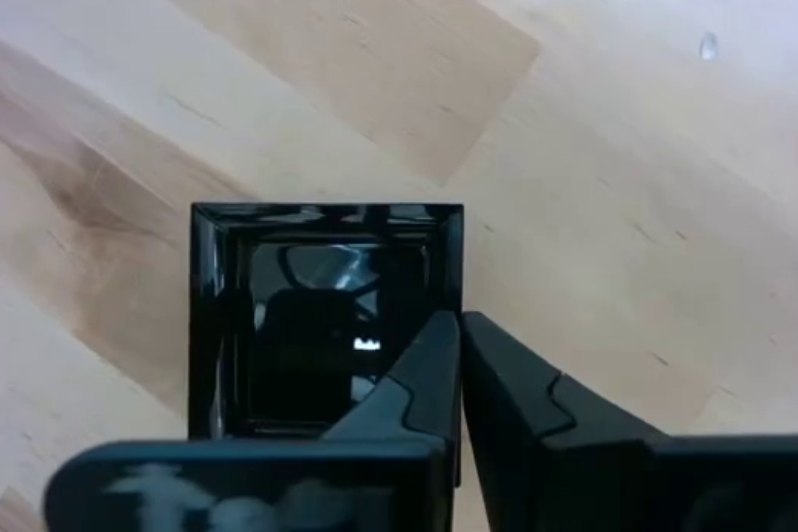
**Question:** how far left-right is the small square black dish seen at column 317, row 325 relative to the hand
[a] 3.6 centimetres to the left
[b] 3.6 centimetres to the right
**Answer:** [a] 3.6 centimetres to the left

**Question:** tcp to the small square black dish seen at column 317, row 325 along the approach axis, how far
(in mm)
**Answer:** 11 millimetres

